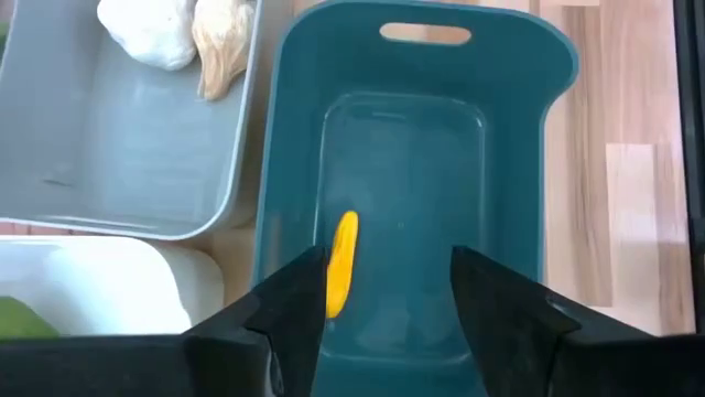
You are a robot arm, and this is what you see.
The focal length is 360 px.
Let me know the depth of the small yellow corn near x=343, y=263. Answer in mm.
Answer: 214 millimeters
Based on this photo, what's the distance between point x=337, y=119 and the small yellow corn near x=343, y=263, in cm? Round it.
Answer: 9 centimeters
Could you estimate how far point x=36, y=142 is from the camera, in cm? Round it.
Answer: 20 centimeters
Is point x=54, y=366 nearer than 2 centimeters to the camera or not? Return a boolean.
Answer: false
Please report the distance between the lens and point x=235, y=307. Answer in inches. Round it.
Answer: 3 inches
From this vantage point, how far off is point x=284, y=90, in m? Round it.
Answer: 0.17 meters
